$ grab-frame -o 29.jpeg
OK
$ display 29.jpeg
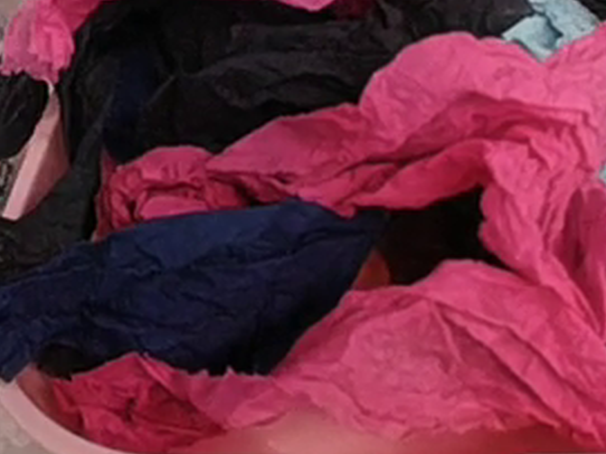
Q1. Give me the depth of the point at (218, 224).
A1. About 4.5 inches.

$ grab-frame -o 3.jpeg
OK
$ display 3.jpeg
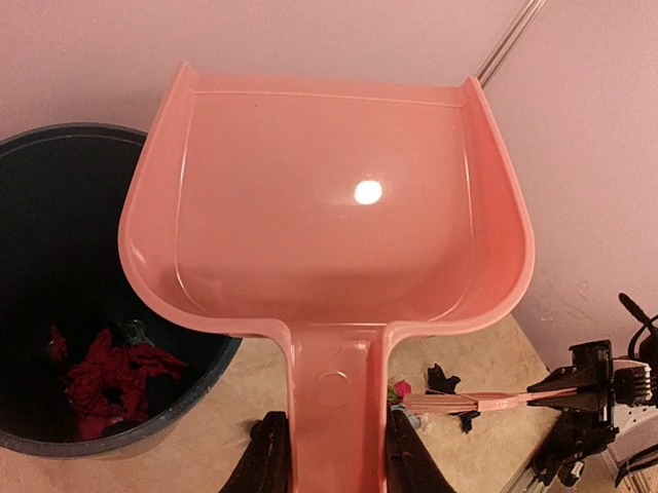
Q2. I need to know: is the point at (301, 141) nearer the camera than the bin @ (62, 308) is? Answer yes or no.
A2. Yes.

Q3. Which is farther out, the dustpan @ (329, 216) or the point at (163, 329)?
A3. The point at (163, 329).

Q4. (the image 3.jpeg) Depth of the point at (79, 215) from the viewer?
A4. About 11.2 inches.

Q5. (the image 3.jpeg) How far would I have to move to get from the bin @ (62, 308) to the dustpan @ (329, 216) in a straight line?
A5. About 15.1 inches.

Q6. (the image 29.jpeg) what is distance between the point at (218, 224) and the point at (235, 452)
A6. About 1.3 inches.

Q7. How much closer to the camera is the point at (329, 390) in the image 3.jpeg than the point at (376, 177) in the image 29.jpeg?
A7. 1.3 inches.

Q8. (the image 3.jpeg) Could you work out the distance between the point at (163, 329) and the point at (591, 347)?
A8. About 19.9 inches.

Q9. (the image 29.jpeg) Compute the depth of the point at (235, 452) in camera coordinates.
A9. About 4.2 inches.

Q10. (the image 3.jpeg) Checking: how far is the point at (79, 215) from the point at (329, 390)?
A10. About 12.5 inches.

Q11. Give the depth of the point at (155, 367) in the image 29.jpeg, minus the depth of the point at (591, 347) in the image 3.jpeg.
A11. -8.1 inches.

